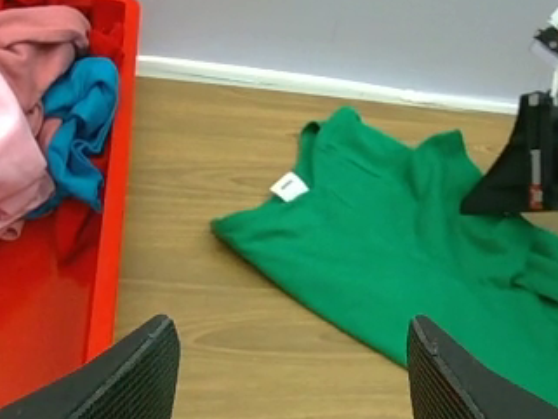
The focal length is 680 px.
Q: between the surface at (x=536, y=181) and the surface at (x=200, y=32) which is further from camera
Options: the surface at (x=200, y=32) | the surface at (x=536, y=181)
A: the surface at (x=200, y=32)
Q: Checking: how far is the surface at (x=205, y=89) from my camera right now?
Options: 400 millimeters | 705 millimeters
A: 705 millimeters
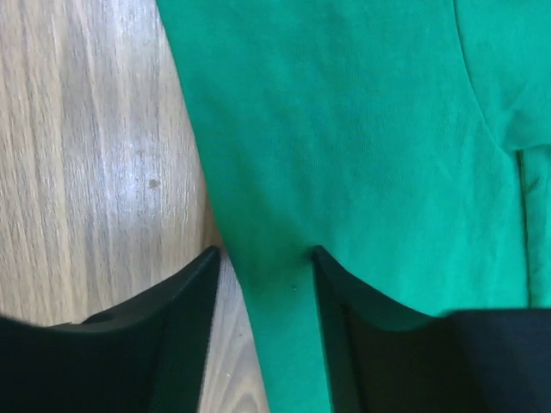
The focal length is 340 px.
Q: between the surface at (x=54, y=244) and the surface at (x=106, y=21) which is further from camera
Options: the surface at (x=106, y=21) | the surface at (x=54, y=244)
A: the surface at (x=54, y=244)
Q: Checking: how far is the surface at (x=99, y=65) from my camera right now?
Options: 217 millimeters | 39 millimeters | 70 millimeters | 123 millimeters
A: 123 millimeters
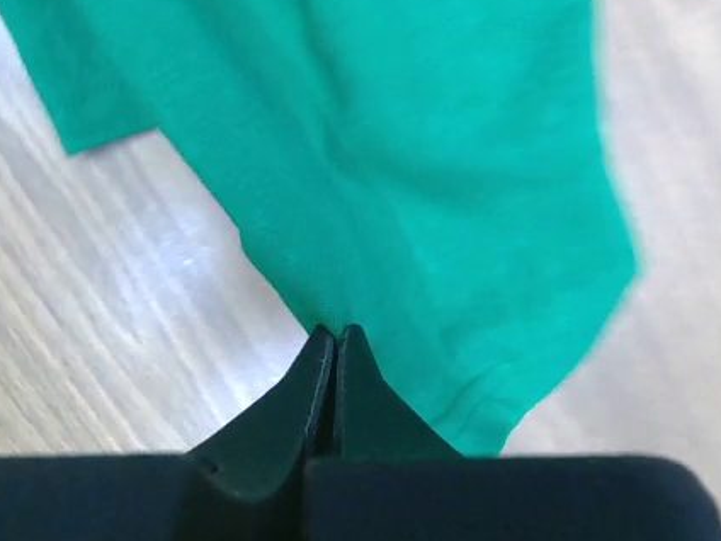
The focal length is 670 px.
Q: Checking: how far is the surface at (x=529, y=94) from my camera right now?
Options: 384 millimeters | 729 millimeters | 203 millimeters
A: 203 millimeters
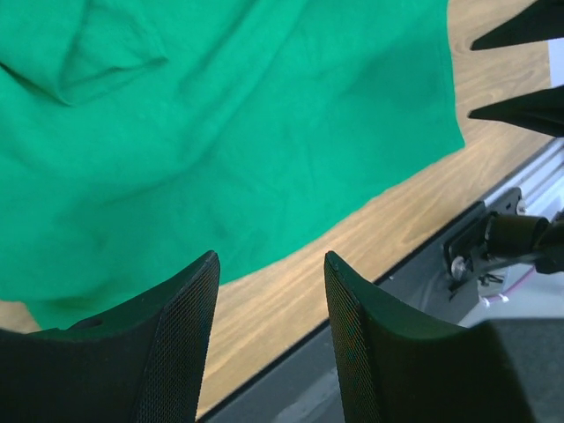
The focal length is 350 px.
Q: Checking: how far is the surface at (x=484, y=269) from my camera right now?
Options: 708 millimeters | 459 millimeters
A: 459 millimeters
